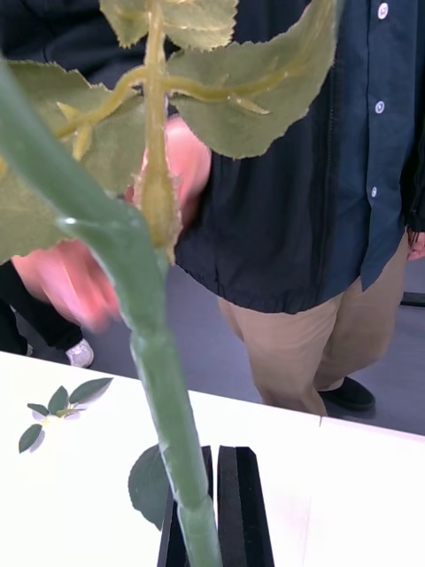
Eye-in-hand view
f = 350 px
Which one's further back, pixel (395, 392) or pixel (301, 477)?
Looking at pixel (395, 392) and pixel (301, 477), the one further back is pixel (395, 392).
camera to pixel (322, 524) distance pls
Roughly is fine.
Pixel (322, 524) sits 368 mm from the camera.
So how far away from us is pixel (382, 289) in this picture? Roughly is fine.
Pixel (382, 289) lies at roughly 621 mm from the camera.
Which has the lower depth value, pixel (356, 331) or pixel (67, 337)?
In the depth comparison of pixel (356, 331) and pixel (67, 337), the closer one is pixel (356, 331).
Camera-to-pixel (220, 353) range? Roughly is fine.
From the viewpoint of this photo, pixel (220, 353) is 1499 mm away.
